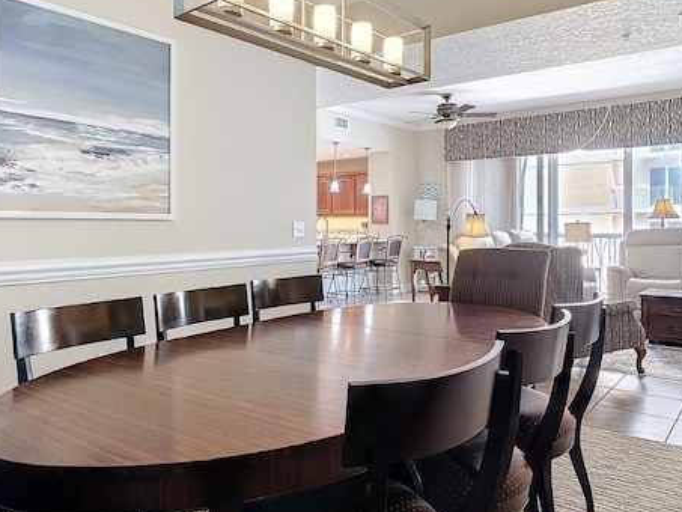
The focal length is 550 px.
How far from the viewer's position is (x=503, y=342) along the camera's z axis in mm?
1400

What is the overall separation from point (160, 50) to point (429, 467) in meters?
2.59

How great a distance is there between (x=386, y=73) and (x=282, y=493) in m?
2.05

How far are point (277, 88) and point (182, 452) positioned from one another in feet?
10.5

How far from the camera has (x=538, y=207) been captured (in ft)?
29.0

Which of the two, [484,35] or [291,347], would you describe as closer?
[291,347]

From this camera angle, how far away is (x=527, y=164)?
8.82 meters

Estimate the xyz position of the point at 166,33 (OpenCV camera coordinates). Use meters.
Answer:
(-1.01, -1.28, 3.09)

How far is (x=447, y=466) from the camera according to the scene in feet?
5.48

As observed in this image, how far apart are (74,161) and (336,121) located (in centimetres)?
566

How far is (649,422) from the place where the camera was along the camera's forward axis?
11.4 feet

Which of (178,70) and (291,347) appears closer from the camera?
(291,347)

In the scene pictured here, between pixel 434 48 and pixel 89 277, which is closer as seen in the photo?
pixel 89 277

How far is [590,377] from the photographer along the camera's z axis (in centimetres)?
206

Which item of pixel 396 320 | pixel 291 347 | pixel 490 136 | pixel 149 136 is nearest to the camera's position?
pixel 291 347

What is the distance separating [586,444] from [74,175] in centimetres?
304

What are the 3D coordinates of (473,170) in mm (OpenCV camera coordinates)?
(2196, -1423, 9167)

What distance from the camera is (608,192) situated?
8.20 metres

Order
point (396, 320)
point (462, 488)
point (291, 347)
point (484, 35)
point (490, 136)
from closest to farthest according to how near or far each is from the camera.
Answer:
point (462, 488) < point (291, 347) < point (396, 320) < point (484, 35) < point (490, 136)

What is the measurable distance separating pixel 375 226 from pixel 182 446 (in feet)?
28.3

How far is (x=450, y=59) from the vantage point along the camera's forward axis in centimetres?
417

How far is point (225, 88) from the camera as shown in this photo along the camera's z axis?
11.4ft

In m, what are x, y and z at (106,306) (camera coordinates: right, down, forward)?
(-0.82, 0.17, 1.92)
